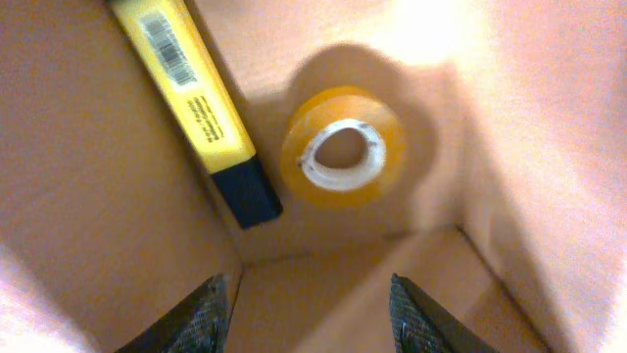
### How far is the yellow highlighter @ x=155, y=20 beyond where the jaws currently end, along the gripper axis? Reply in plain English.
Roughly 65 millimetres ahead of the tips.

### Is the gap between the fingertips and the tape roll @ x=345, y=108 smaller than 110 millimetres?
yes

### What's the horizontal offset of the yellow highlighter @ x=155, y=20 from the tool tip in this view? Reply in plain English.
61 millimetres to the left or so.

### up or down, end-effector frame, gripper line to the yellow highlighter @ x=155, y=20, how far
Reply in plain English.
A correction of 75 millimetres up.

